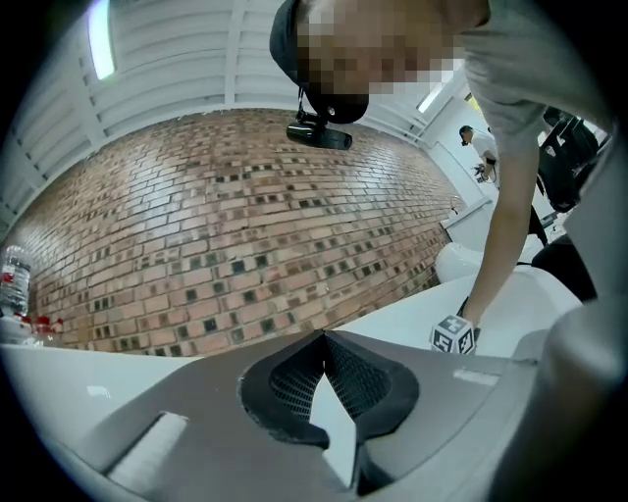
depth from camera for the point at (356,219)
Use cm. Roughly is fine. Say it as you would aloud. Eighty centimetres.
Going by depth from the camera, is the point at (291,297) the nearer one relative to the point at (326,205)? Yes.
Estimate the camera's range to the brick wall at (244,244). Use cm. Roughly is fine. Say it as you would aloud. Fifty-six centimetres.
